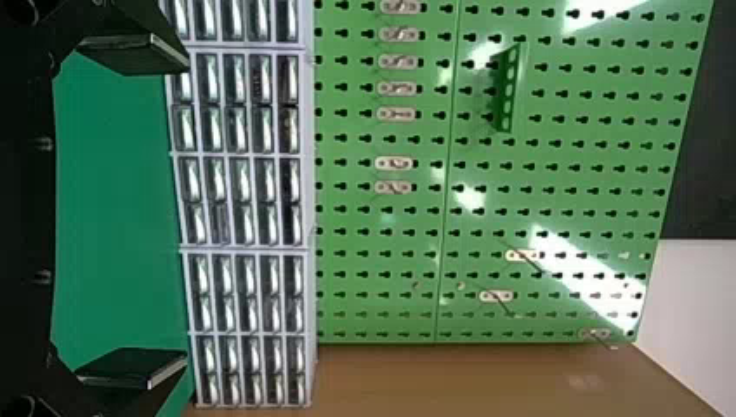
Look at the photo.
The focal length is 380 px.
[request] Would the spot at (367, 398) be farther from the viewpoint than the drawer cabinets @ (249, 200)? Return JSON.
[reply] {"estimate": true}
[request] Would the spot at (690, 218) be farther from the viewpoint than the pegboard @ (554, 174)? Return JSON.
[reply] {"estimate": true}
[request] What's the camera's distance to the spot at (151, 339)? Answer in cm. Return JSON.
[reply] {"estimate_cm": 56.5}
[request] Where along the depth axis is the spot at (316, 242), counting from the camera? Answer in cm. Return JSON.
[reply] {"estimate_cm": 81.7}
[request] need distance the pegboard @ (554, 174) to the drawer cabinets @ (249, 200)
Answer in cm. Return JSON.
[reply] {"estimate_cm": 62.0}
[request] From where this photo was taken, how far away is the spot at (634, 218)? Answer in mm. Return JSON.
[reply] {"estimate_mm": 823}
